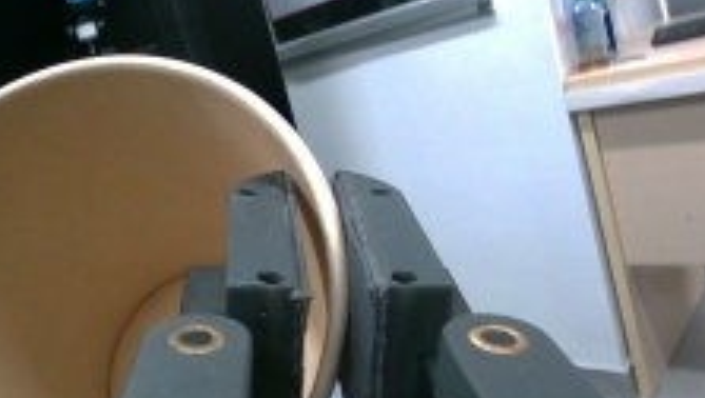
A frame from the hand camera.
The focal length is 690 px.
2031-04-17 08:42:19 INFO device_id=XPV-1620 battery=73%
- For this image, determine the depth of pixel (422, 52). Give it in metres. Roughly is fine. Leave out the unit.
= 1.6
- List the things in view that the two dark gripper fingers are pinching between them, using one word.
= Cup
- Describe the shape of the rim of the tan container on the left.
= Round, like a circle
- Give the depth of pixel (349, 48) relative to the camera. Give it in metres. Roughly is fine. Leave out the unit.
= 1.7
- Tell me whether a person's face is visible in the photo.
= No, no face is visible.
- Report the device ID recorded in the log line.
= The device ID is XPV-1620.
- Depth reading at pixel (674, 159), in metres? Roughly is fine. Leave out the unit.
= 1.4
